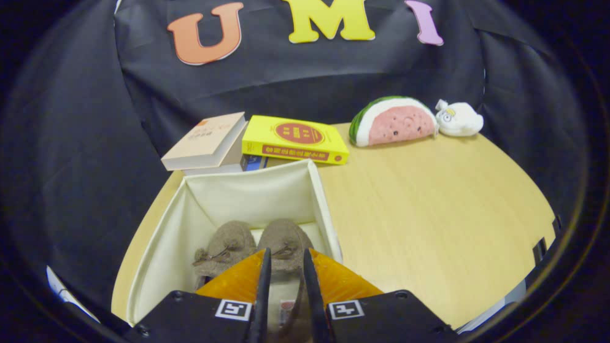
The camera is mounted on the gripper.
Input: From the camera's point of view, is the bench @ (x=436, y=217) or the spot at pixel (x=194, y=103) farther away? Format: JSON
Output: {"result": "spot at pixel (x=194, y=103)"}
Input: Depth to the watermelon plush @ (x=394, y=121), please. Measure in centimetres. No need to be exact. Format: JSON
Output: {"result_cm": 51}
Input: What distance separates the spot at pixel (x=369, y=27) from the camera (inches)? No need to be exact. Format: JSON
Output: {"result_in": 22}
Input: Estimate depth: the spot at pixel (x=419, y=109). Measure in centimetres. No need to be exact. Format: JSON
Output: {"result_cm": 50}
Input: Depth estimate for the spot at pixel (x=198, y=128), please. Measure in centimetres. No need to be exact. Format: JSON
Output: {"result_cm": 54}
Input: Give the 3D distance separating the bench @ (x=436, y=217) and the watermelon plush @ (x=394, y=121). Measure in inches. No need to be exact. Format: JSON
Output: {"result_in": 13}
